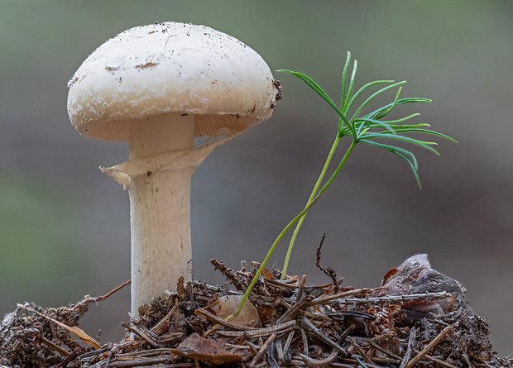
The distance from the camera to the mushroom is 0.188 m.
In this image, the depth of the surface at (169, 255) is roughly 0.189 m.
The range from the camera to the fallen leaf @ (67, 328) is 0.183 m.
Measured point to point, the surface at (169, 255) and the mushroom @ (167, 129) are 0.036 m apart.
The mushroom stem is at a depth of 0.189 m.
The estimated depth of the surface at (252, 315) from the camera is 0.165 m.
